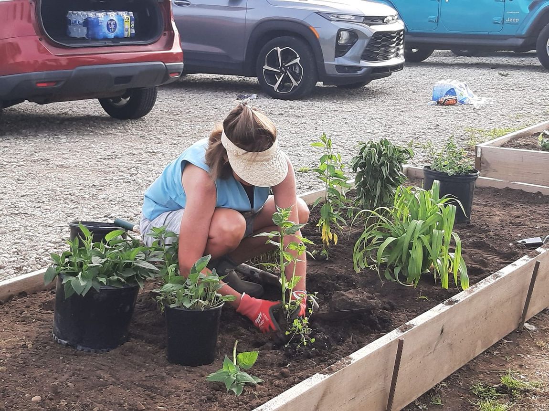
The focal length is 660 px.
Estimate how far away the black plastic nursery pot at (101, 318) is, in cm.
245.3
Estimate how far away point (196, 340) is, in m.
2.367
